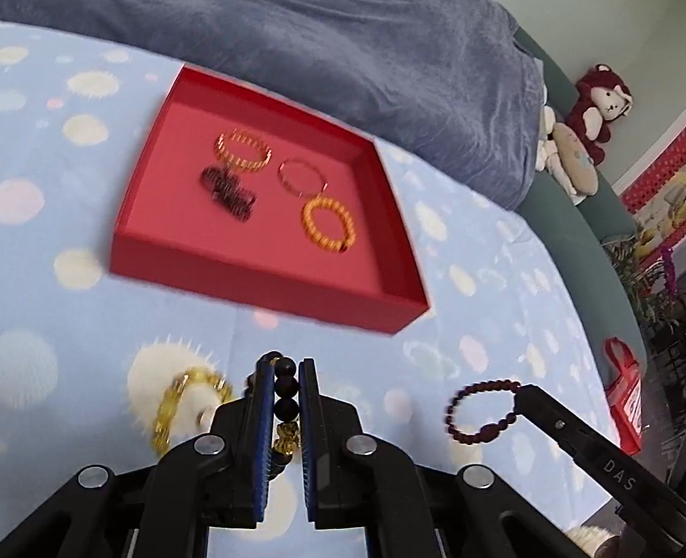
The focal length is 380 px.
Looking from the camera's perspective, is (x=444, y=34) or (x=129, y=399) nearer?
(x=129, y=399)

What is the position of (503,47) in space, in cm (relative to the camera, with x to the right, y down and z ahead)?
(72.2, -95.7, 129.3)

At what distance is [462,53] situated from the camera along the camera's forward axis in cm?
123.9

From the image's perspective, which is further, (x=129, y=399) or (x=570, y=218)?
(x=570, y=218)

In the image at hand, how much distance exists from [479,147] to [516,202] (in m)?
0.289

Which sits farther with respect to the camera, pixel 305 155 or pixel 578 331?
pixel 578 331

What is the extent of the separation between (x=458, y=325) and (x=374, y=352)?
0.137 metres

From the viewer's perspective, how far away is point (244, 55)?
75.3 centimetres

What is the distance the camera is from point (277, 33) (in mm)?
783

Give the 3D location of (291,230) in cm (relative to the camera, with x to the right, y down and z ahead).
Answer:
(-4.6, -4.4, 33.9)

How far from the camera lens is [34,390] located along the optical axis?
0.492 ft

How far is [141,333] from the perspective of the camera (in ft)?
0.686

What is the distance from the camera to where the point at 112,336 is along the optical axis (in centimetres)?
19.6

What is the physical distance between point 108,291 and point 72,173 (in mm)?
114

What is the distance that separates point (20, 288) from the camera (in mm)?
171

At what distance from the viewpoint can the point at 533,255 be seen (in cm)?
70.3

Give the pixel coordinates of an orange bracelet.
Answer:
[329,225]

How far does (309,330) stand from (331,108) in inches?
30.63
